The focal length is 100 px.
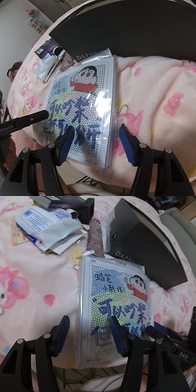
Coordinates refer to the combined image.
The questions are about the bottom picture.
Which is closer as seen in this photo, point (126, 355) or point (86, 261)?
point (126, 355)

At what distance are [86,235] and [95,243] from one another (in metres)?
0.035

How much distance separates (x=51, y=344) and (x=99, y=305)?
0.090m

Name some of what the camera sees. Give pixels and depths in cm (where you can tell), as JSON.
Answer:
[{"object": "white-and-blue pouch", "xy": [46, 225]}, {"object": "grey padded rail", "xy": [189, 239]}, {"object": "brownish packet", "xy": [95, 237], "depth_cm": 18.5}, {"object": "flat plastic-wrapped cartoon bead kit", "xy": [117, 293], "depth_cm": 16.4}, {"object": "orange card", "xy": [17, 234]}, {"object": "pink blanket", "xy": [20, 267]}]

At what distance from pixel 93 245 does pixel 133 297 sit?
13.0 cm

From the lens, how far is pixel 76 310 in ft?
0.432

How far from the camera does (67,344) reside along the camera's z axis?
115mm

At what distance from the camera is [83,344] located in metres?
0.121

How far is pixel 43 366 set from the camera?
4.3 centimetres

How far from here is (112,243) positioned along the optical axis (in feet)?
0.606

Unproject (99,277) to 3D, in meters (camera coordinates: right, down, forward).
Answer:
(0.002, -0.026, 0.153)

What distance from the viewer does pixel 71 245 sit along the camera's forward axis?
157mm

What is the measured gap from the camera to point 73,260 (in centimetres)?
15.2

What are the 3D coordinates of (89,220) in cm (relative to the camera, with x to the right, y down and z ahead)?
(-1.7, -19.6, 19.6)

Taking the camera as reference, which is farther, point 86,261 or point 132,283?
point 132,283

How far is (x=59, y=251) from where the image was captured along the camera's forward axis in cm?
13.8

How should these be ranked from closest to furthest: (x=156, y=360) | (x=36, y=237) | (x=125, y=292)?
1. (x=156, y=360)
2. (x=36, y=237)
3. (x=125, y=292)

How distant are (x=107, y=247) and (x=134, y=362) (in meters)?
0.213
